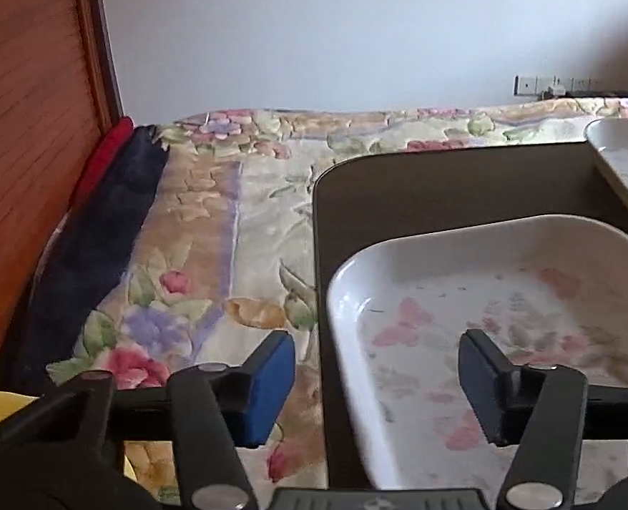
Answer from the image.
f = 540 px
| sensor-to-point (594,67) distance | 2.02 m |
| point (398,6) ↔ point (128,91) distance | 1.26 m |
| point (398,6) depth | 1.95 m |
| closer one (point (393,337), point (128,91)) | point (393,337) |
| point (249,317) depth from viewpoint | 0.72 m |
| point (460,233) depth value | 0.25 m |
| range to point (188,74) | 2.17 m |
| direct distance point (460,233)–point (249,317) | 0.51 m |
